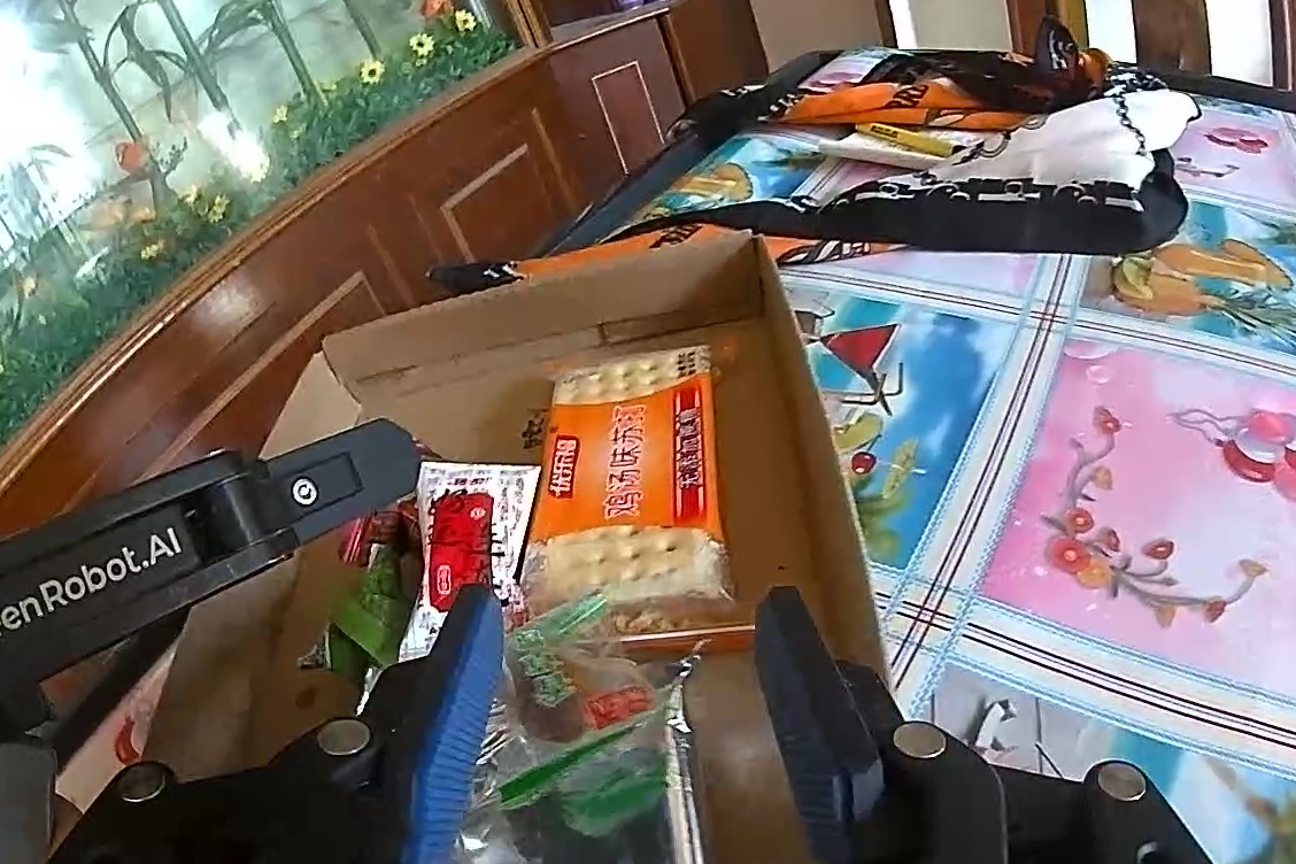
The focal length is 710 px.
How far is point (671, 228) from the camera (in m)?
0.343
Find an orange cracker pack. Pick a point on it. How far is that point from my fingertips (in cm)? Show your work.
Where the fingertips would meet: pixel (629, 612), depth ≈ 12.9 cm
Orange cracker pack: pixel (625, 515), depth ≈ 19.5 cm
Forward = object depth - fingertip depth = 19.5 - 12.9 = 6.6 cm
Right of the fingertips ≈ -0.1 cm
Down from the fingertips ≈ -1.0 cm
Total distance = √(forward² + right² + down²) = √(6.6² + (-0.1)² + (-1.0)²) = 6.7 cm
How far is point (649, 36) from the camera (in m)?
1.254
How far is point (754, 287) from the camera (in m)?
0.270
